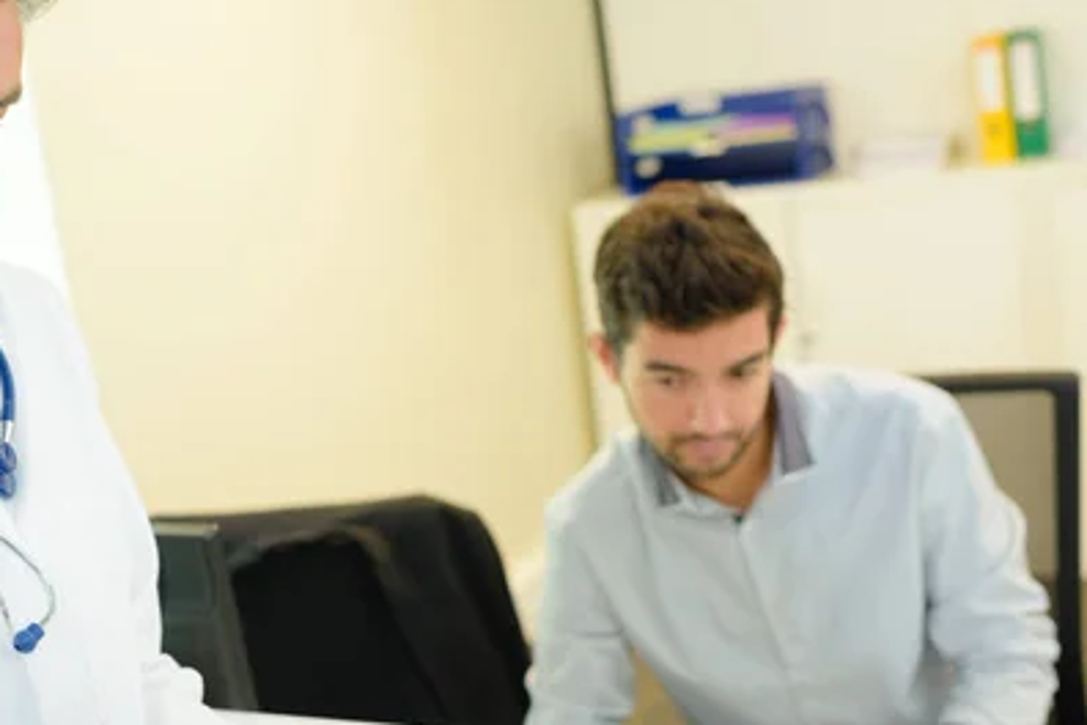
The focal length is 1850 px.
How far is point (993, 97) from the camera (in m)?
4.090
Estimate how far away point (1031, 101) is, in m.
4.062
